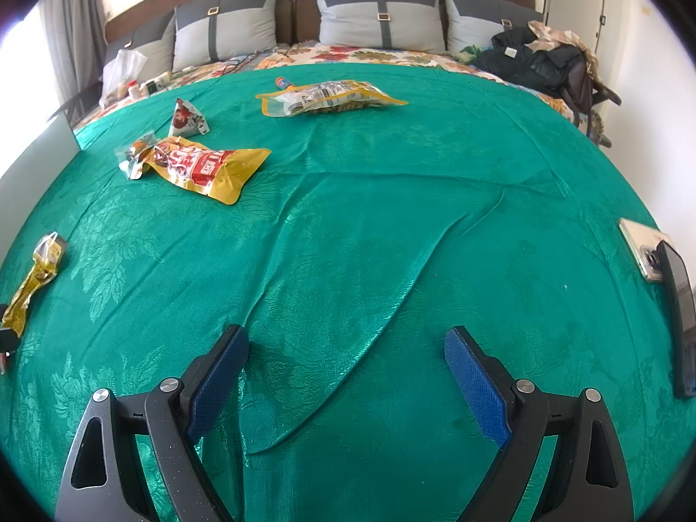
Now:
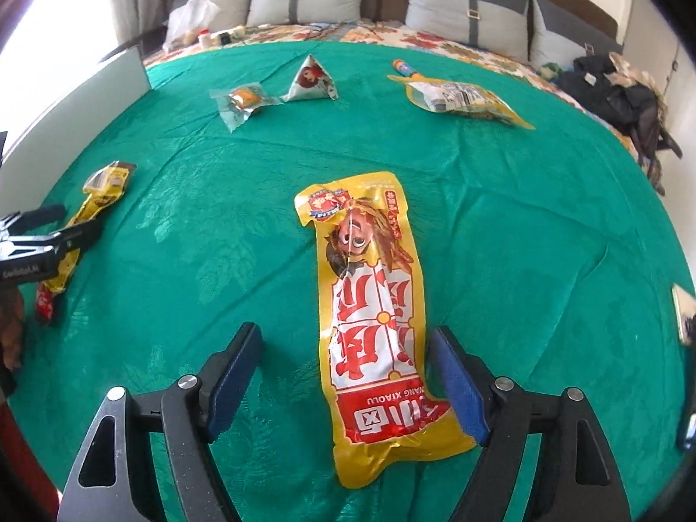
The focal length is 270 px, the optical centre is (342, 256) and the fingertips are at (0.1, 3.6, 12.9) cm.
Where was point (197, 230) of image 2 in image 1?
[94, 264]
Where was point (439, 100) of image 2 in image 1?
[296, 104]
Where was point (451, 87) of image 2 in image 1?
[313, 88]
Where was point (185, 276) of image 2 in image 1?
[84, 301]
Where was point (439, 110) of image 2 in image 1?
[295, 113]
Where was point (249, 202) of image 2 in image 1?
[127, 235]
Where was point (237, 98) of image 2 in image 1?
[132, 149]
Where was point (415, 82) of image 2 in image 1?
[283, 94]
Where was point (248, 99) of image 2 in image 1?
[137, 148]
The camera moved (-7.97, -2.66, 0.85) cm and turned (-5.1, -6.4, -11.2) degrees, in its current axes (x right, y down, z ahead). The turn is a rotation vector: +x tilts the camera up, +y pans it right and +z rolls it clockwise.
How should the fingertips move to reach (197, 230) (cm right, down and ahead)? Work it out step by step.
In image 1: (94, 264)
Lens distortion: too large to triangulate
Depth ≈ 15.3 cm
Right of the camera ≈ -9.2 cm
Down from the camera ≈ -1.6 cm
Offset = (right, down, depth) - fingertips = (-9.2, -1.6, 15.3) - (0.1, 3.6, 12.9) = (-9.3, -5.2, 2.4) cm
Would closing now pinch that exact spot? no
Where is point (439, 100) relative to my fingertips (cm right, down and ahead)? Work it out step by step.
In image 1: (296, 104)
Lens distortion: too large to triangulate
Depth ≈ 21.3 cm
Right of the camera ≈ 9.2 cm
Down from the camera ≈ -14.7 cm
Offset = (right, down, depth) - fingertips = (9.2, -14.7, 21.3) - (0.1, 3.6, 12.9) = (9.1, -18.3, 8.4) cm
Would closing now pinch that exact spot? no
